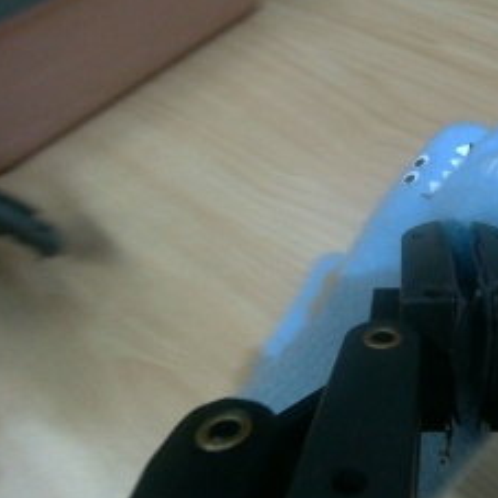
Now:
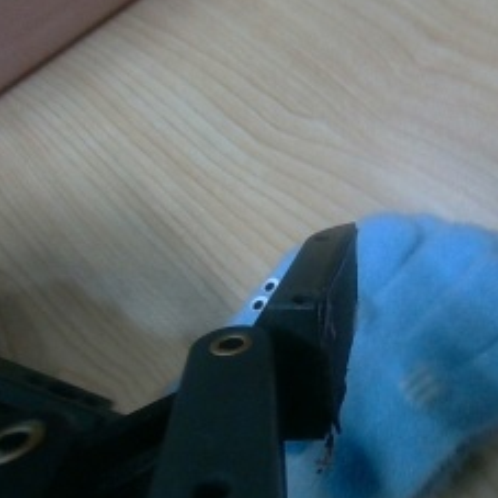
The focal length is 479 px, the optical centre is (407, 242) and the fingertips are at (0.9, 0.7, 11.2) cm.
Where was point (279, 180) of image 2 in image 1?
[284, 221]
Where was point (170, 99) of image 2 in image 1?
[183, 162]
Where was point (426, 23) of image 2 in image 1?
[376, 110]
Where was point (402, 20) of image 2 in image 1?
[358, 107]
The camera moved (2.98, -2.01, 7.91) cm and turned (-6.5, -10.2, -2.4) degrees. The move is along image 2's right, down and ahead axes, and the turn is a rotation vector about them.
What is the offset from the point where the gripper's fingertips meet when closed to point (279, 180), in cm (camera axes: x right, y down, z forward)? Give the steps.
Match in image 1: (284, 221)
Lens distortion: small
With the camera's turn undone = (284, 221) rotated by (6.5, 10.2, 2.4) degrees = (373, 164)
Shift in x = 373 - 279 = 94 px
Pixels from centre = 373 - 407 = -34 px
Depth = (focal length * move right - pixels from centre * move ahead) / shift = (479 * 2.98 - (-34) * 7.91) / 94 = (1427.42 - (-268.94)) / 94 = 1696.36 / 94 = 18.0 cm
Right of the camera = (x - centre x) * depth / focal length = (279 - 407) * 18.0 / 479 = -4.8 cm
Down from the camera = (y - centre y) * depth / focal length = (180 - 242) * 18.0 / 479 = -2.3 cm
Offset = (right, down, depth) - fingertips = (-4.8, -2.3, 18.0) - (0.9, 0.7, 11.2) = (-5.7, -3.0, 6.8) cm
Between the fingers? no
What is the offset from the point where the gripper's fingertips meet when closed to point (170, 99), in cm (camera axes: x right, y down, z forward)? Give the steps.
Match in image 1: (183, 162)
Lens distortion: small
With the camera's turn undone = (183, 162) rotated by (6.5, 10.2, 2.4) degrees = (280, 104)
Shift in x = 280 - 170 = 110 px
Pixels from centre = 280 - 407 = -127 px
Depth = (focal length * move right - pixels from centre * move ahead) / shift = (479 * 2.98 - (-127) * 7.91) / 110 = (1427.42 - (-1004.57)) / 110 = 2431.99 / 110 = 22.1 cm
Right of the camera = (x - centre x) * depth / focal length = (170 - 407) * 22.1 / 479 = -10.9 cm
Down from the camera = (y - centre y) * depth / focal length = (99 - 242) * 22.1 / 479 = -6.6 cm
Offset = (right, down, depth) - fingertips = (-10.9, -6.6, 22.1) - (0.9, 0.7, 11.2) = (-11.8, -7.3, 10.9) cm
Between the fingers? no
